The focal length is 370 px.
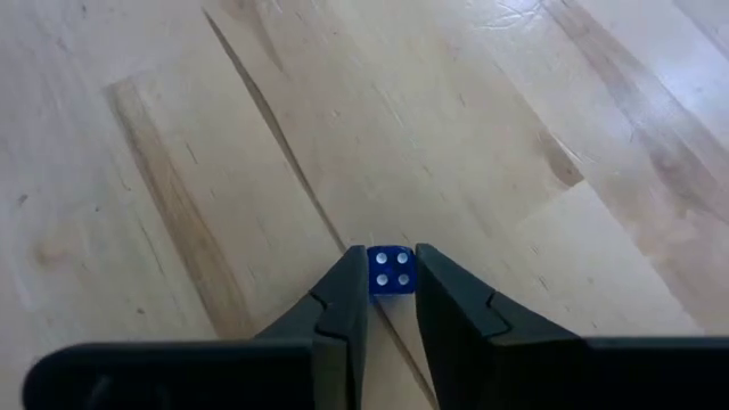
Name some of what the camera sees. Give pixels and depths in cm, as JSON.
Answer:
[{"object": "much smaller blue die", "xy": [390, 268], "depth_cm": 10.8}]

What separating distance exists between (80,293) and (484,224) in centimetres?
12.6

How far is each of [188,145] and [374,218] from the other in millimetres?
66

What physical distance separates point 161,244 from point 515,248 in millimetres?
113

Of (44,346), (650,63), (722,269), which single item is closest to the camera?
(44,346)

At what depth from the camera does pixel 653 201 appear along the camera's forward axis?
130 mm

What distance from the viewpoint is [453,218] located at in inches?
4.83

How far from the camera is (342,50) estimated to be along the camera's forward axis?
0.452ft

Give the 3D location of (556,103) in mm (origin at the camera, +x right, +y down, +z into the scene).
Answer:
(73, -38, 138)

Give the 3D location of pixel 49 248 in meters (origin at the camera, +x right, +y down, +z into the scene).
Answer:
(-0.095, 0.014, 0.111)

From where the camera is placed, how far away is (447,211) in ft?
0.405

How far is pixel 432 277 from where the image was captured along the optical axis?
0.083 m

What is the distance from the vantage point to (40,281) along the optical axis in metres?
0.108

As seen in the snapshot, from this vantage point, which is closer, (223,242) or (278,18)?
(223,242)

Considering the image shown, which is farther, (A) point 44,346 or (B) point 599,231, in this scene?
(B) point 599,231

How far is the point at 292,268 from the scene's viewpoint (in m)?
0.114

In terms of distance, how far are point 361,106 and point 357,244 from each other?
0.162 ft

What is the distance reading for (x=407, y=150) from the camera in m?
0.128
